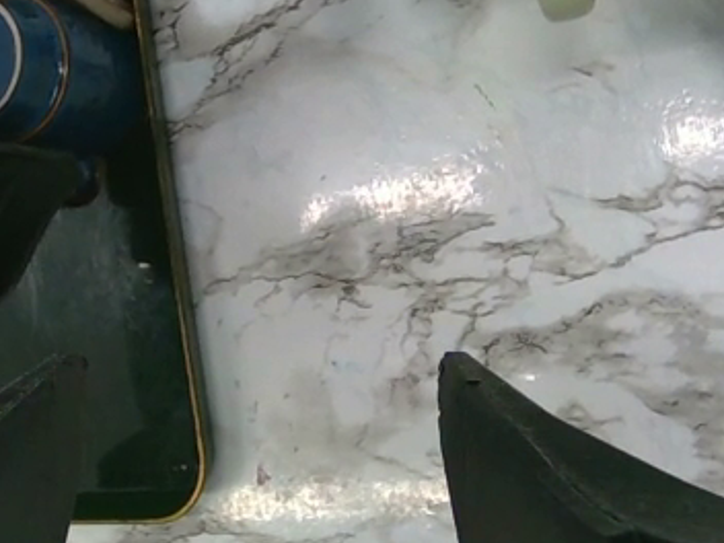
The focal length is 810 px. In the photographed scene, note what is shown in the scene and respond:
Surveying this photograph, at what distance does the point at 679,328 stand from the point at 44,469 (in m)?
0.246

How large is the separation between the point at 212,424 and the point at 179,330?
47 millimetres

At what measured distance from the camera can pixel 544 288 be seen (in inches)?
12.52

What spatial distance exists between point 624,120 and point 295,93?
136 mm

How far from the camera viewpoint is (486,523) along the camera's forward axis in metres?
0.112

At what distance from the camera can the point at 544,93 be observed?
12.38 inches

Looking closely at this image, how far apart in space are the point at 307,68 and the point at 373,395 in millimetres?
143

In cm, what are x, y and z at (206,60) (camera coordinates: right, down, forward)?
(-7.2, -9.7, 36.6)

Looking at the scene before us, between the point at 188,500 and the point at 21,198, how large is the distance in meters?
0.152

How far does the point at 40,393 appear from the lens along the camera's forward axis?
11.7 centimetres

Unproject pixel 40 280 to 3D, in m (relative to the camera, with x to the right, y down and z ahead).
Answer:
(-0.166, 0.005, 0.405)

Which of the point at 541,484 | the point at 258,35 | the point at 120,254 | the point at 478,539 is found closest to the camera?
the point at 541,484

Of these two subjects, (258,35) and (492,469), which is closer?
(492,469)

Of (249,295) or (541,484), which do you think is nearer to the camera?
(541,484)

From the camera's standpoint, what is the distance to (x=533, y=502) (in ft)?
0.296

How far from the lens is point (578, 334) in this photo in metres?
0.314

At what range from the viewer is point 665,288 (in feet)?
0.994

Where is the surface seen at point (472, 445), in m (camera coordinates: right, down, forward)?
(0.016, 0.025, 0.120)

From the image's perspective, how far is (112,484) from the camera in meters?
0.393

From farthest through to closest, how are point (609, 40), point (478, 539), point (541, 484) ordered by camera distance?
1. point (609, 40)
2. point (478, 539)
3. point (541, 484)

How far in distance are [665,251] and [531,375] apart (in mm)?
67

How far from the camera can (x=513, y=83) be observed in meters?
0.318

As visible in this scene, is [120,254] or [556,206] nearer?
[556,206]
